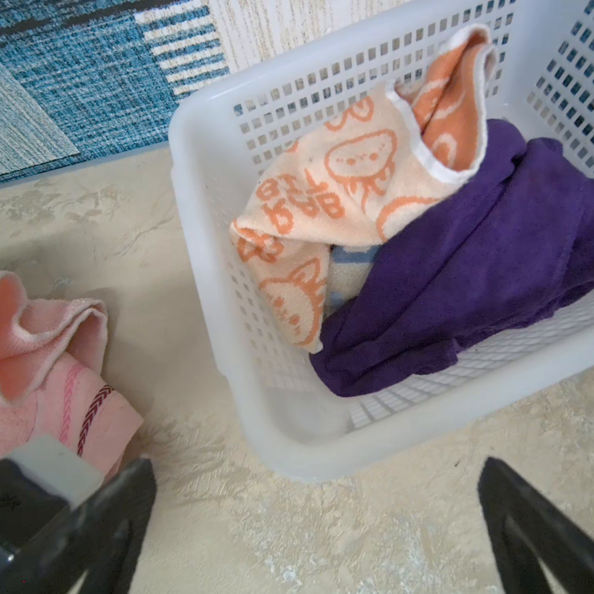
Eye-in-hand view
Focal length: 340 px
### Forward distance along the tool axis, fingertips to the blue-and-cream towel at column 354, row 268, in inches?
6.0in or so.

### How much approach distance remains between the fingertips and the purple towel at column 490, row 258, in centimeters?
Around 12.8cm forward.

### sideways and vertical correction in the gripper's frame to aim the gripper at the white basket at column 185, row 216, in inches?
Move the gripper 3.2in left and 1.3in up.

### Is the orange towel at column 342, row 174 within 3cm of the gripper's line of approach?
No

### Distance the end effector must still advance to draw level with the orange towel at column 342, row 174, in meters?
0.160m forward.

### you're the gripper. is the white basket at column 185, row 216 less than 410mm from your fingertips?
Yes

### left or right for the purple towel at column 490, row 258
Confirmed: right.

